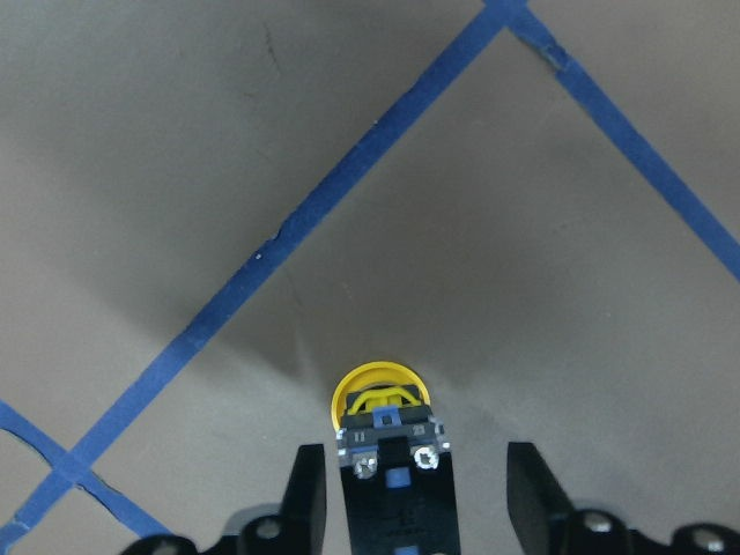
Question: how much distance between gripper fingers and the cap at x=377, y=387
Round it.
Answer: 4 cm away.

